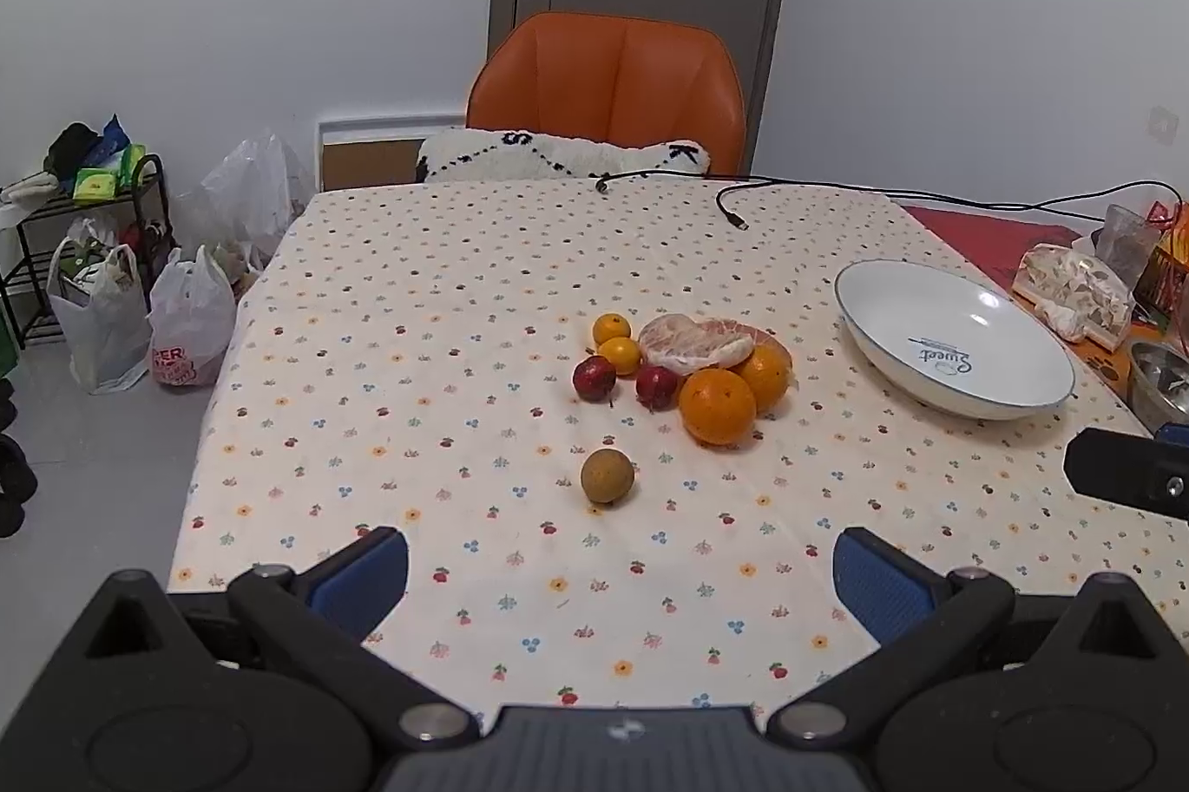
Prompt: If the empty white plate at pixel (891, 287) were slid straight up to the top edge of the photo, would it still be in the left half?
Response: no

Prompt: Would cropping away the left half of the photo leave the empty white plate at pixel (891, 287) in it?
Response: yes

